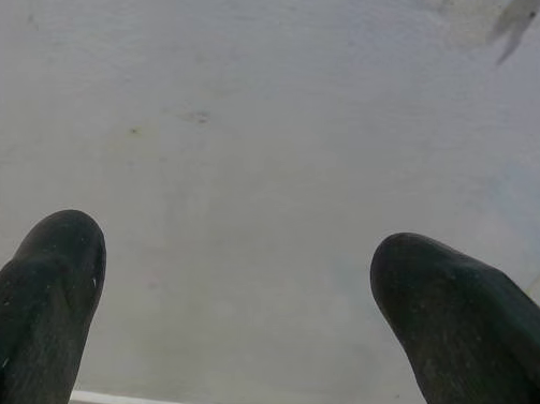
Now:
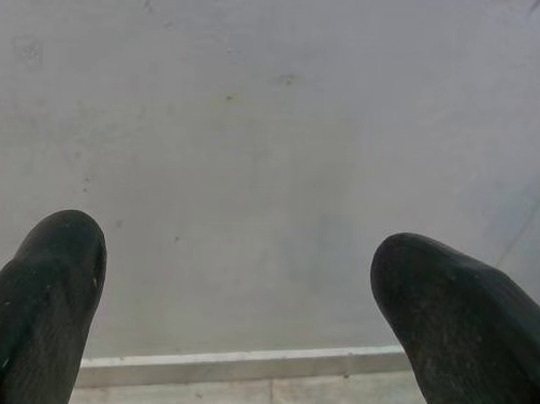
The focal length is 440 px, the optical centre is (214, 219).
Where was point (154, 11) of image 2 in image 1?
[38, 28]
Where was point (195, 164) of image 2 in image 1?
[103, 199]
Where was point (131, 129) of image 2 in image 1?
[30, 153]
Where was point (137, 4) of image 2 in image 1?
[20, 19]
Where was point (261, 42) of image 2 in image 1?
[163, 71]
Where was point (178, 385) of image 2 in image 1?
out of view
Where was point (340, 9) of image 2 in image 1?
[255, 40]
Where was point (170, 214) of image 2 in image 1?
hidden
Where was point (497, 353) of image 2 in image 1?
on the gripper
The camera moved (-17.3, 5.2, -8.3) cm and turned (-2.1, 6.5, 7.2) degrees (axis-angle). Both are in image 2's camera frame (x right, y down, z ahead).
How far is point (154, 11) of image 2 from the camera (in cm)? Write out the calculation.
Same point in image 1: (38, 28)
Lens distortion: small
With the camera's turn undone = (38, 28) rotated by (2.1, -6.5, -7.2) degrees = (-52, 25)
Parallax in x = -52 - 154 = -206 px
Pixels from centre = -52 - 214 = -266 px
Depth = (focal length * move right - pixels from centre * move ahead) / parallax = (440 * (-17.3) - (-266) * (-8.3)) / (-206) = (-7612 - 2207.8) / (-206) = -9819.8 / (-206) = 47.7 cm
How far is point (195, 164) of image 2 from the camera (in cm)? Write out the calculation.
Same point in image 1: (103, 199)
Lens distortion: small
With the camera's turn undone = (103, 199) rotated by (2.1, -6.5, -7.2) degrees = (45, 200)
Parallax in x = 45 - 195 = -150 px
Pixels from centre = 45 - 214 = -169 px
Depth = (focal length * move right - pixels from centre * move ahead) / parallax = (440 * (-17.3) - (-169) * (-8.3)) / (-150) = (-7612 - 1402.7) / (-150) = -9014.7 / (-150) = 60.1 cm
